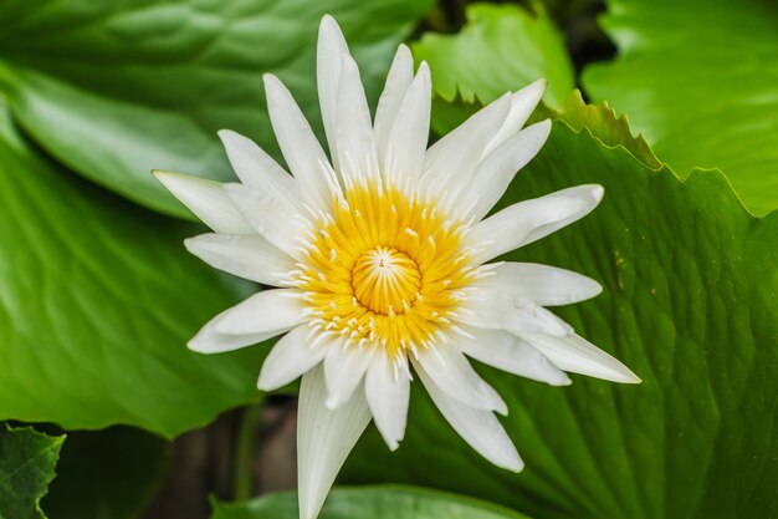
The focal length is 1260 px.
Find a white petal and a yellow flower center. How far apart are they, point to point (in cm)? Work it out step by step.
White petal: at (329, 75), depth ≈ 31.1 cm
Yellow flower center: at (384, 270), depth ≈ 30.1 cm
Gap in the image plane ≈ 5.0 cm
Depth gap = 31.1 - 30.1 = 1.0 cm
Straight-line distance = sqrt(gap in the image plane^2 + depth gap^2) = sqrt(5.0^2 + 1.0^2) = 5.1 cm
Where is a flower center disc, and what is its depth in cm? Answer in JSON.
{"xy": [385, 280], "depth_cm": 30.2}
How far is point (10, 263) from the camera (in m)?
0.395
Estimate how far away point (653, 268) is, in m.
0.328
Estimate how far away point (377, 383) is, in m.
0.293
